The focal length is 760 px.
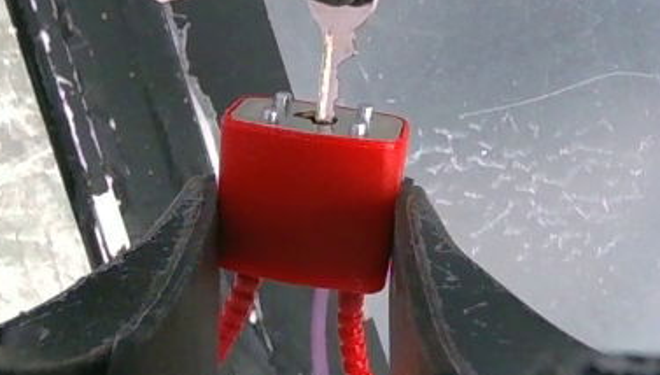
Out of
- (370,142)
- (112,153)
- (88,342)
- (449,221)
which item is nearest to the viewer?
(88,342)

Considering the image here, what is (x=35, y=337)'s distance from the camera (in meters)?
0.08

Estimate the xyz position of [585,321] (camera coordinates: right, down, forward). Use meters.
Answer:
(0.173, 0.089, 0.515)

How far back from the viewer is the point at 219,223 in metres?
0.12

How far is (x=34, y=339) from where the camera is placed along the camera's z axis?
0.08m

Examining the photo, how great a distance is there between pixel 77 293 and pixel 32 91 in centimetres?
29.5

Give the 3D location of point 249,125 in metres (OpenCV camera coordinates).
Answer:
(-0.014, -0.011, 0.131)

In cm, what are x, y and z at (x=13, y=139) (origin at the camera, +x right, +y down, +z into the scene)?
(-14.8, -2.3, 35.6)

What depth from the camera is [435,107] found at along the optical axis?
0.46 m

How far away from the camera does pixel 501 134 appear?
484mm

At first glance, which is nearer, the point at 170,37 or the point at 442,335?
the point at 442,335

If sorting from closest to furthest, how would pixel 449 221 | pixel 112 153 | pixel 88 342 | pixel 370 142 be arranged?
pixel 88 342 → pixel 370 142 → pixel 112 153 → pixel 449 221

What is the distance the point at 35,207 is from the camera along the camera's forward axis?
36.1 cm

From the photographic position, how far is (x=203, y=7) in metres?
0.39

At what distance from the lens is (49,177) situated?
36.4cm

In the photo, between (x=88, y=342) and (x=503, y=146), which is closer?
(x=88, y=342)

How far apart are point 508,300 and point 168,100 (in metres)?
0.32

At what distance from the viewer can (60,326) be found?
80 mm

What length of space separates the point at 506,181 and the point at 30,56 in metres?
0.29

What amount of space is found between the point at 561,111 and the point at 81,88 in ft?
1.02

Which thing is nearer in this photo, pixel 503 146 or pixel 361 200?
pixel 361 200

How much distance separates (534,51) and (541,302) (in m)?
0.17
